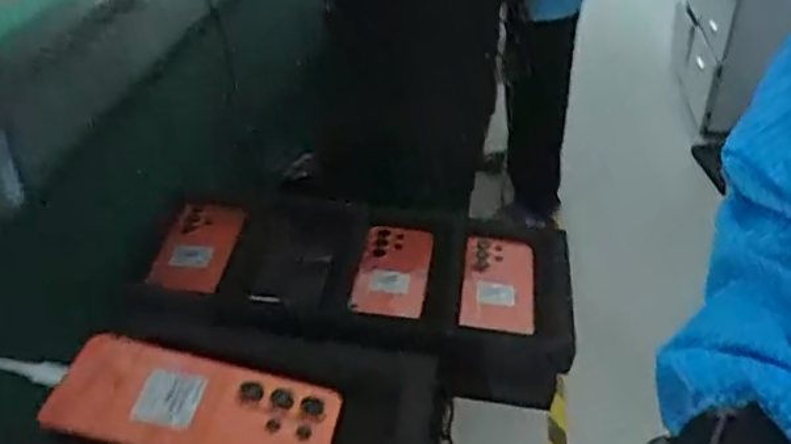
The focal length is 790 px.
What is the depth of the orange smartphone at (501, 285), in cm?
88.2
